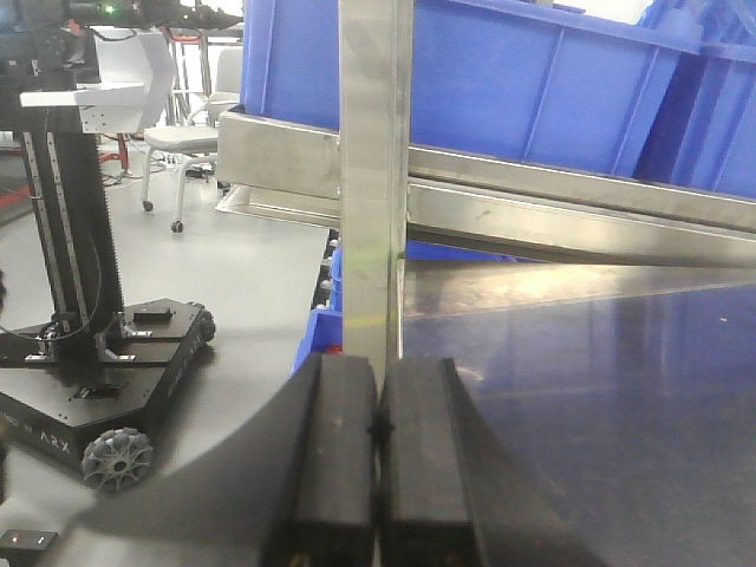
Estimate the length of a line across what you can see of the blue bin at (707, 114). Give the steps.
Real span ≈ 14.5 cm
Opposite edges: (695, 187), (720, 44)
Span in pixels = √((720 - 695)² + (187 - 44)²) = 145 px
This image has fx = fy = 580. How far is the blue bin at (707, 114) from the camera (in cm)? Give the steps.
Depth = focal length × real span / span in pixels = 580 × 14.5 / 145 = 58.0 cm
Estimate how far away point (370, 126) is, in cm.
50.3
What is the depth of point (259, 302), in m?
2.114
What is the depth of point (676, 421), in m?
0.342
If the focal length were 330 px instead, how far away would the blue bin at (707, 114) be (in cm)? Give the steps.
Depth = focal length × real span / span in pixels = 330 × 14.5 / 145 = 33.0 cm
